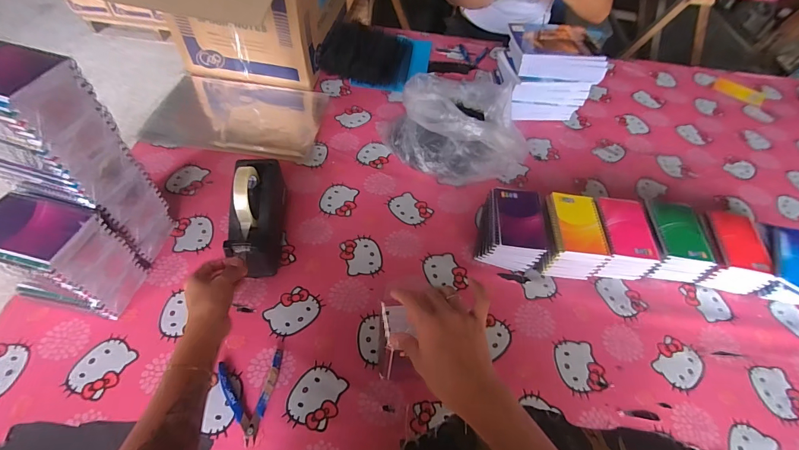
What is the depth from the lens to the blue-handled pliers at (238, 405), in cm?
51.1
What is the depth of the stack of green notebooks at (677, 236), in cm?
67.1
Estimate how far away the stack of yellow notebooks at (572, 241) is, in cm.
66.9
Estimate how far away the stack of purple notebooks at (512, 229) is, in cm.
66.5
